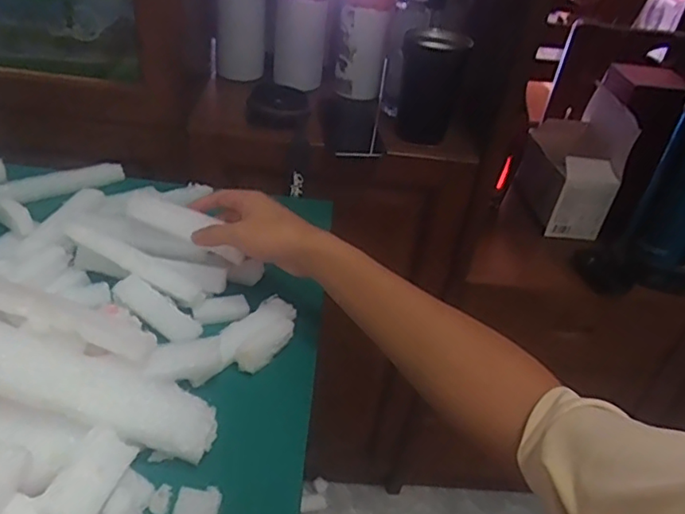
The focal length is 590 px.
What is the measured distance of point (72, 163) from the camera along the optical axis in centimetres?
82.2

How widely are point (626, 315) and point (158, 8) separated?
85.1 cm

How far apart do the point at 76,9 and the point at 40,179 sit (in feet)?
0.81

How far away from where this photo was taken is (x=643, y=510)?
0.990ft

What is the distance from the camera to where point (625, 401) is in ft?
3.69

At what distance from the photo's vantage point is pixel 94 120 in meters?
0.78

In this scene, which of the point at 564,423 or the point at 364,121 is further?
the point at 364,121

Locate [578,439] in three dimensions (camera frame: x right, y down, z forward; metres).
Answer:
(0.141, 0.109, 0.355)

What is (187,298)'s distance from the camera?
1.837 feet

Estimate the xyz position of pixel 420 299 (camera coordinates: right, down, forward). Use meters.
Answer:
(0.064, 0.035, 0.484)

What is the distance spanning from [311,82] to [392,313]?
575 mm

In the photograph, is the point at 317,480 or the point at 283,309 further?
the point at 317,480

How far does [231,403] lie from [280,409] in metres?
0.04

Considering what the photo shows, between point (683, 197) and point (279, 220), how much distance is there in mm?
845

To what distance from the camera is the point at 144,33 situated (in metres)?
0.72

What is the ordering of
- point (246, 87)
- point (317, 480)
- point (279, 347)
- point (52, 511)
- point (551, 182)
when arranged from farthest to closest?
point (317, 480), point (551, 182), point (246, 87), point (279, 347), point (52, 511)

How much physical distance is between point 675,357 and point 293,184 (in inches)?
30.58

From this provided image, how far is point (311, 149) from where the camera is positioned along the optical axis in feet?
2.64

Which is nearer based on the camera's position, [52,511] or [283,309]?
[52,511]

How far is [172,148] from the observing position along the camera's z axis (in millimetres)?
795

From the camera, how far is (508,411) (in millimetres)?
429

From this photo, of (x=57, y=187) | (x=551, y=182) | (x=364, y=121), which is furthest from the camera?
(x=551, y=182)

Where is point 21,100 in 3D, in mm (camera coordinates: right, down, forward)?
(-418, -204, 774)
